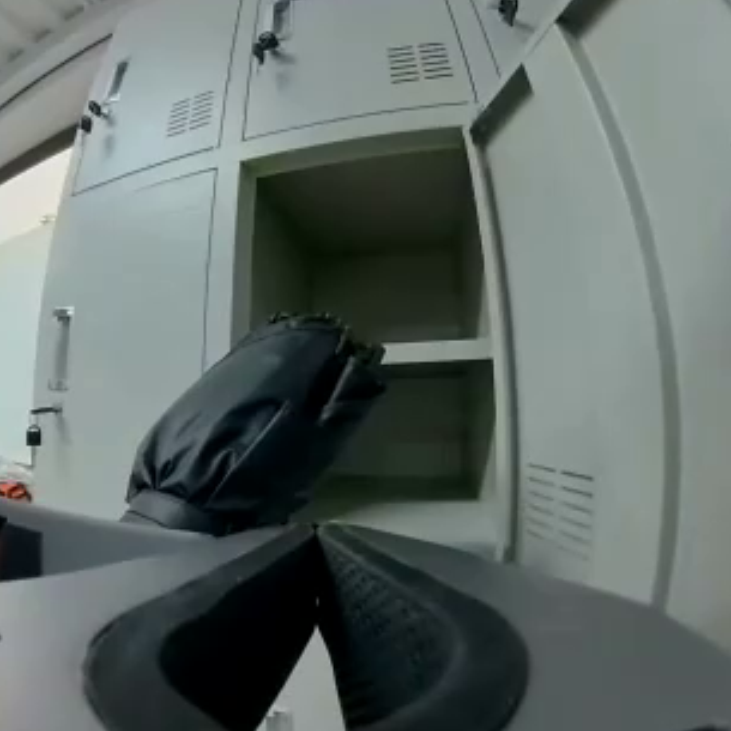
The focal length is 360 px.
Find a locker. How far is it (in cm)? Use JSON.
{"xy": [375, 291], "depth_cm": 74.0}
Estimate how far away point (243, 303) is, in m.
0.377
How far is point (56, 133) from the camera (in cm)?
167.3
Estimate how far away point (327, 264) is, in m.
0.776
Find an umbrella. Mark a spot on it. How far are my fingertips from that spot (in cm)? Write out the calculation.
Where the fingertips would meet: pixel (294, 515), depth: about 10.7 cm
Umbrella: pixel (255, 420), depth: about 14.9 cm
Forward = object depth - fingertip depth = 14.9 - 10.7 = 4.2 cm
Right of the fingertips: about -1.9 cm
Down from the fingertips: about -2.1 cm
Total distance = sqrt(forward^2 + right^2 + down^2) = sqrt(4.2^2 + (-1.9)^2 + (-2.1)^2) = 5.1 cm
